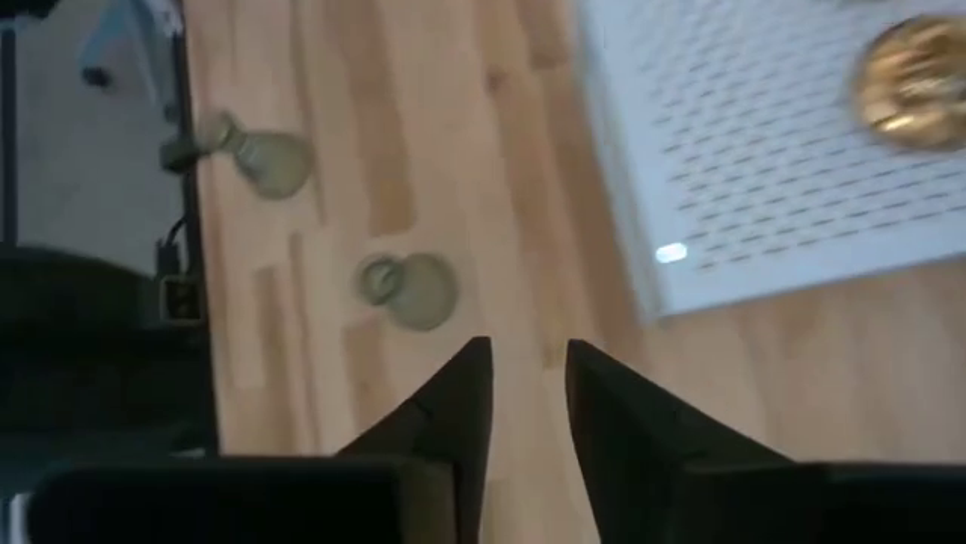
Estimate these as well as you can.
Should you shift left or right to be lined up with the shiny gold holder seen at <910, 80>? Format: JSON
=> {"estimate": "right"}
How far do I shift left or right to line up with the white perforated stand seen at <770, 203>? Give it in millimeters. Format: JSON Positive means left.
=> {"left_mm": -129}
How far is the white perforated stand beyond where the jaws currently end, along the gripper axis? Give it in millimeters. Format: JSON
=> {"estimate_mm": 142}
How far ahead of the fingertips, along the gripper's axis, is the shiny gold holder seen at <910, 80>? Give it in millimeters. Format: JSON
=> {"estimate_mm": 143}
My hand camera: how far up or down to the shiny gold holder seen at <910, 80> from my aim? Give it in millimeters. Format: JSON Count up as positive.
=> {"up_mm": 60}
